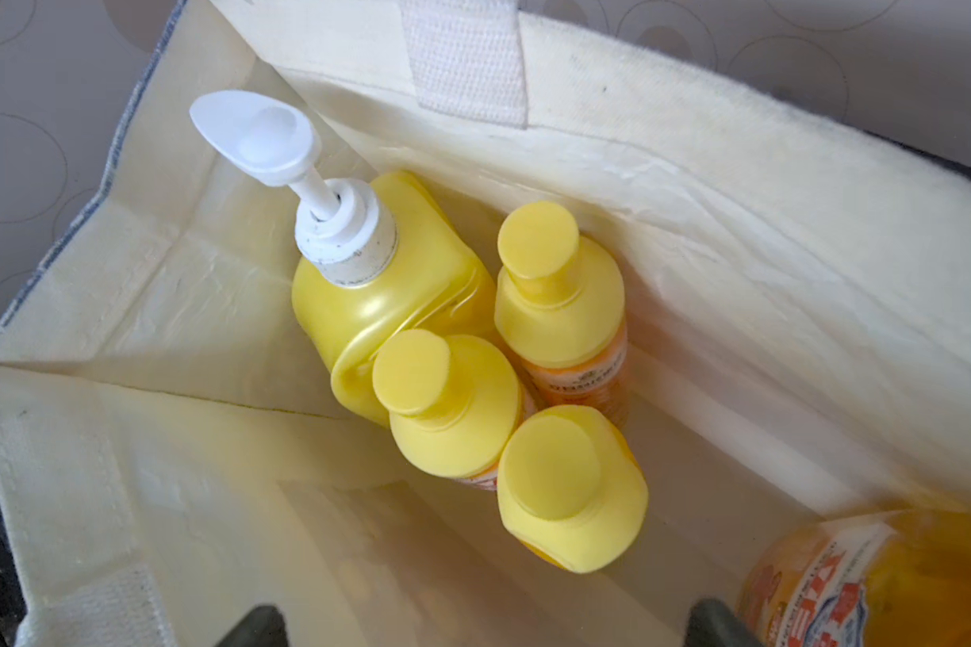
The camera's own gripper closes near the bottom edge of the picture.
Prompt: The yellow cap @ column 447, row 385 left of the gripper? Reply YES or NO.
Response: YES.

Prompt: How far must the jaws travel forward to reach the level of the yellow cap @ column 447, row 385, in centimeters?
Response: 8.3 cm.

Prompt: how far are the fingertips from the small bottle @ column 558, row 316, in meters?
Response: 0.120 m.

